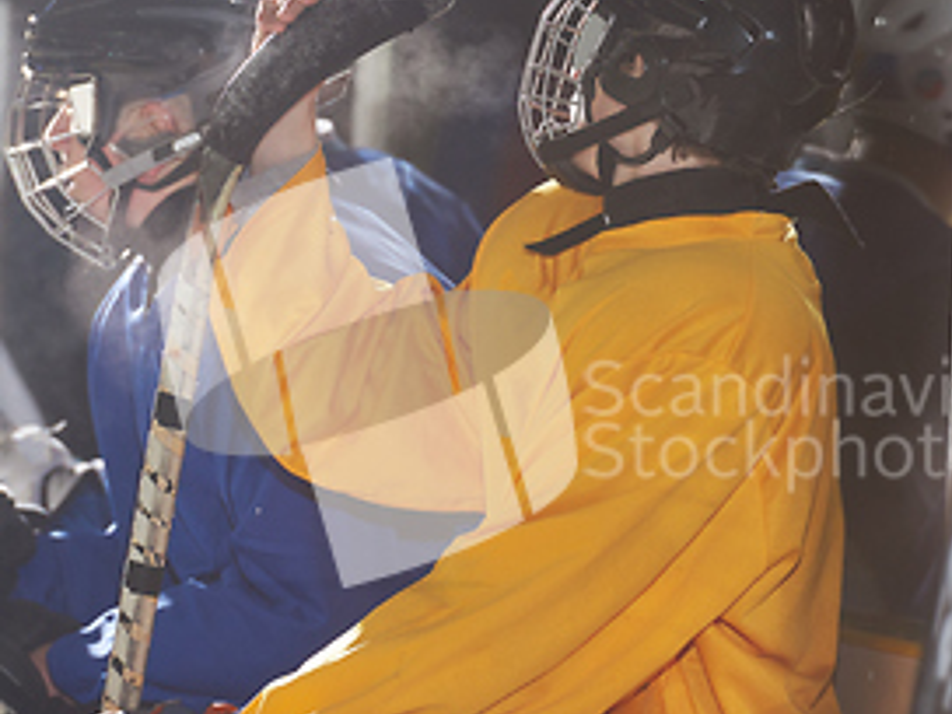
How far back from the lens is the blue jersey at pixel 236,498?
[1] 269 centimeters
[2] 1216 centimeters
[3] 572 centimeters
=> [1]
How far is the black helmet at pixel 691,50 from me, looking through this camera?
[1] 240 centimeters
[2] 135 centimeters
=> [1]
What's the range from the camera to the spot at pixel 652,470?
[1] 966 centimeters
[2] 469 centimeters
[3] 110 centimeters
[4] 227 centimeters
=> [4]
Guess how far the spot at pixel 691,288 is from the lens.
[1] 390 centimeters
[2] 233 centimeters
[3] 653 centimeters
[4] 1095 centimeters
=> [2]
